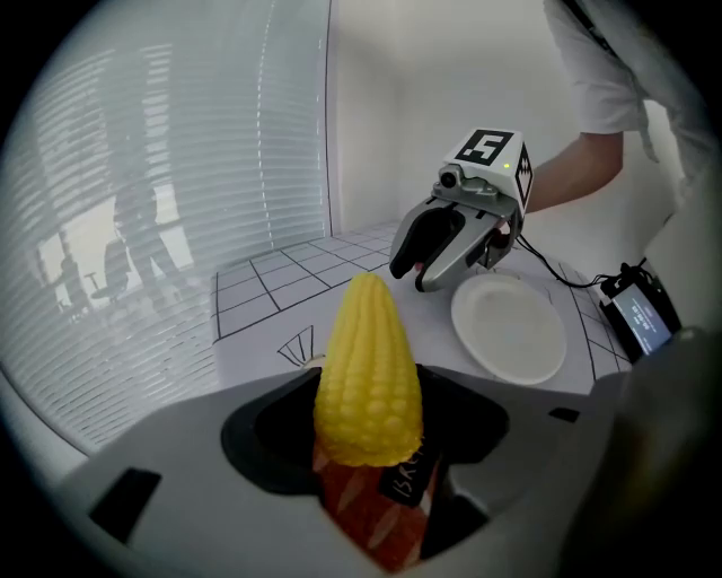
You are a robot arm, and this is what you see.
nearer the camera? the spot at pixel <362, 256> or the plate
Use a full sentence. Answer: For the spot at pixel <362, 256> versus the plate, closer to the camera is the plate.
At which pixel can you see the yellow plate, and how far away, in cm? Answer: I can't answer that: there isn't a yellow plate in the photo.
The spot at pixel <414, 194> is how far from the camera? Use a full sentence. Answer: From the lens, the spot at pixel <414, 194> is about 52.8 cm away.
